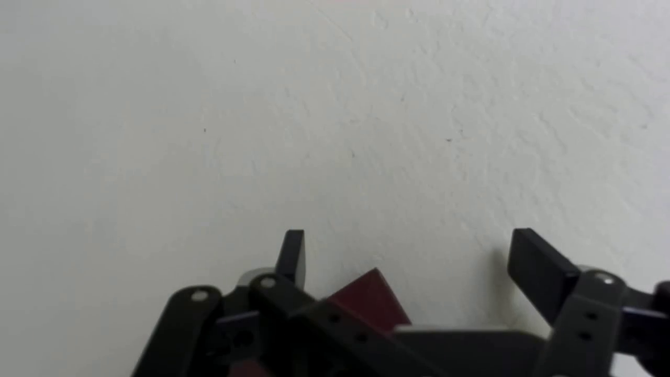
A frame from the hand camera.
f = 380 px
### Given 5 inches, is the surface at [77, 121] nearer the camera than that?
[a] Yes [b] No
b

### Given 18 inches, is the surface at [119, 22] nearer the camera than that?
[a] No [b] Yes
b

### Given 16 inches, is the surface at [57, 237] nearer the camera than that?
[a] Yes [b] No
a

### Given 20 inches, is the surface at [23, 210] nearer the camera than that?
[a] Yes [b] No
a

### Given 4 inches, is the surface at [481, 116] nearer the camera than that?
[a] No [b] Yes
a

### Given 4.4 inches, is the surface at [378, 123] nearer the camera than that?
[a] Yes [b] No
b

